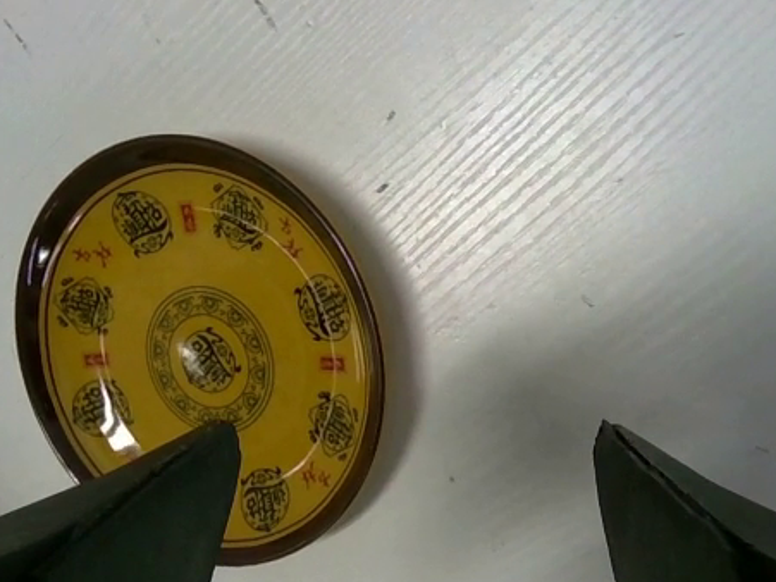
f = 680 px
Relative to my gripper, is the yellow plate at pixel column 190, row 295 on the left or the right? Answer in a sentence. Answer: To grasp the yellow plate at pixel column 190, row 295, the jaws have to slide left.
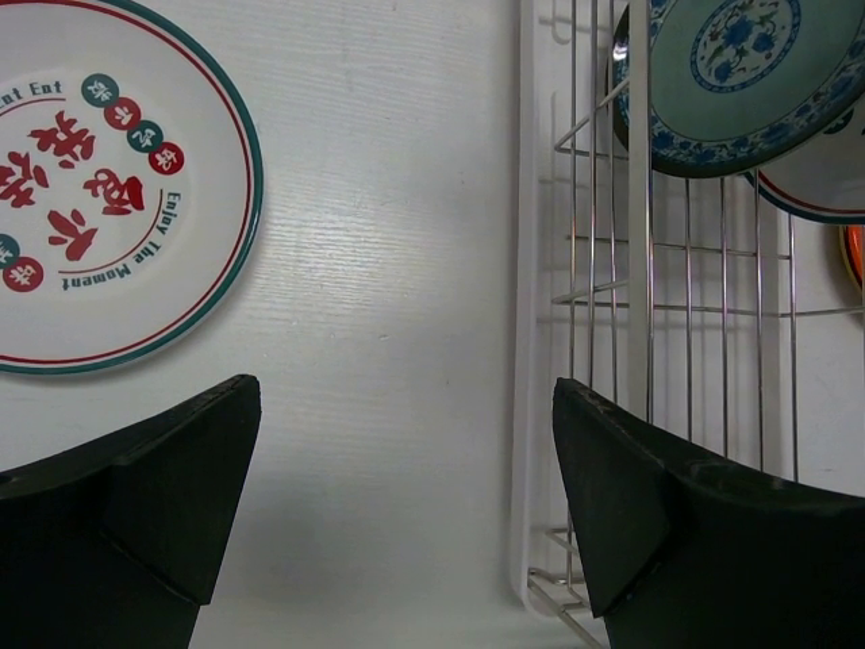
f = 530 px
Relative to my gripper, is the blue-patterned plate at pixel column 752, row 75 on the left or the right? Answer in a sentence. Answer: To grasp the blue-patterned plate at pixel column 752, row 75, the jaws have to slide right.
